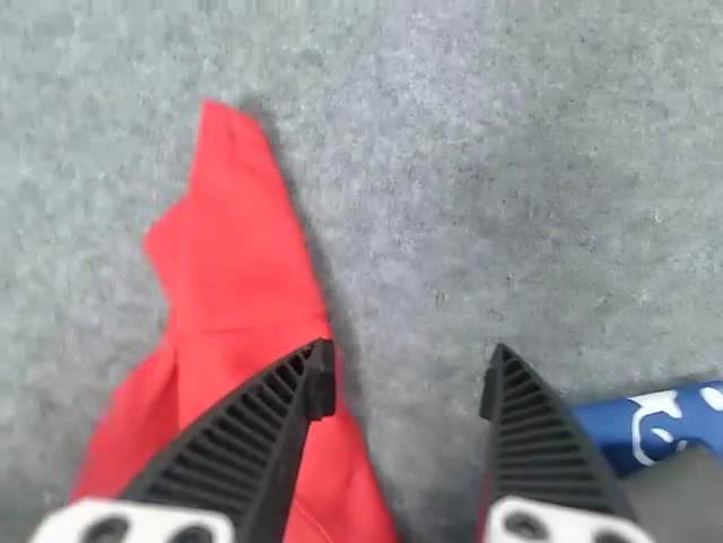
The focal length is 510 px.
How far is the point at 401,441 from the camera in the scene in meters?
0.238

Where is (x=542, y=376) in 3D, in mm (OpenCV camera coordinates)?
(87, 51, 241)

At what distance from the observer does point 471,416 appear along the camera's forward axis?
239mm

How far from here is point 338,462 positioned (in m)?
0.218

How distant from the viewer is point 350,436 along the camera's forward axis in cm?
22.3

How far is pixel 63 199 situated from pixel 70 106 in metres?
0.043

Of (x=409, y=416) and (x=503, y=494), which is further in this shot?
(x=409, y=416)

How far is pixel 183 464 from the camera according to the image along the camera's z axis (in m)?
0.088

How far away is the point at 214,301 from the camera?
0.221 meters

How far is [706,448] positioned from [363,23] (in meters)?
0.243

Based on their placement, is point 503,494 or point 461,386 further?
point 461,386

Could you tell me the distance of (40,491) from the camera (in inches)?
9.17

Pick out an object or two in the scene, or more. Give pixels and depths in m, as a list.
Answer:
- red shirt (233, 294): 0.223 m

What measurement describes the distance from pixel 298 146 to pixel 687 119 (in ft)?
0.610

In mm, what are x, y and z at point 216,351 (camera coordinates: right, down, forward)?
(-60, 36, 218)

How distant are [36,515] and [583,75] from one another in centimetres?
32.5

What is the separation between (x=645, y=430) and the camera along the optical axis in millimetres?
224
